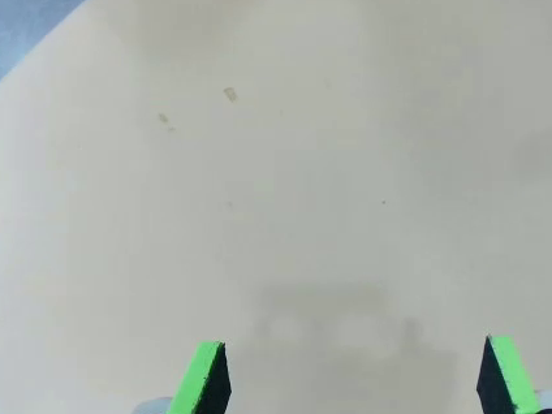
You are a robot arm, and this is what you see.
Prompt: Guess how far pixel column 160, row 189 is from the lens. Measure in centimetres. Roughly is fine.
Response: 35 centimetres

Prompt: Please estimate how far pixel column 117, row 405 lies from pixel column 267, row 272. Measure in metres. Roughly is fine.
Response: 0.17 metres

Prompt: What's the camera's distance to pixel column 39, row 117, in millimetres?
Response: 396 millimetres

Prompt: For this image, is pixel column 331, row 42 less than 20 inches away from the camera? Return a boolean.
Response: true

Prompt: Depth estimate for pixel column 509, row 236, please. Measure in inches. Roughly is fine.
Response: 11 inches

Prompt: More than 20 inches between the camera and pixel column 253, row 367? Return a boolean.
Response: false

